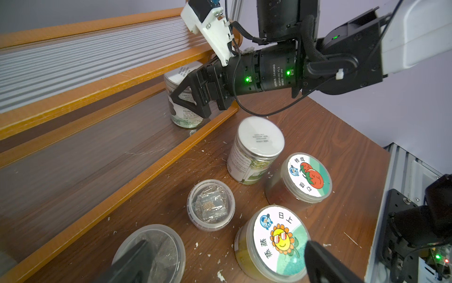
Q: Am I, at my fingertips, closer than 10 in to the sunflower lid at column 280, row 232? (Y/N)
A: Y
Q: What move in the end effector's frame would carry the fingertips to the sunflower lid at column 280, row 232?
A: right 2.7 in; down 3.5 in; forward 3.1 in
